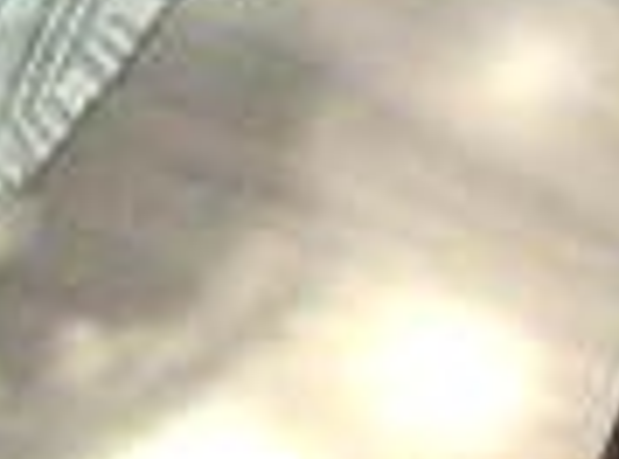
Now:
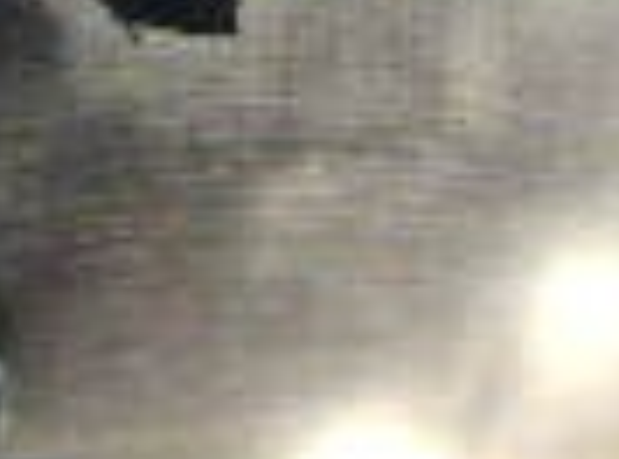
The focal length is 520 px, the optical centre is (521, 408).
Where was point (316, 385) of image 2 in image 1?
[258, 139]
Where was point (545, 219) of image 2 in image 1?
[358, 120]
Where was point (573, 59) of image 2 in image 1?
[386, 71]
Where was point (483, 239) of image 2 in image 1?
[333, 117]
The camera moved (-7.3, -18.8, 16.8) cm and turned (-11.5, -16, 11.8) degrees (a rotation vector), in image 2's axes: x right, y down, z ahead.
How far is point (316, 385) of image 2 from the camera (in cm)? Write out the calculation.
Match in image 1: (258, 139)
Lens distortion: too large to triangulate
Estimated depth ≈ 11.3 cm
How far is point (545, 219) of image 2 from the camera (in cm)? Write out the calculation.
Match in image 1: (358, 120)
Lens distortion: too large to triangulate
Estimated depth ≈ 12.5 cm
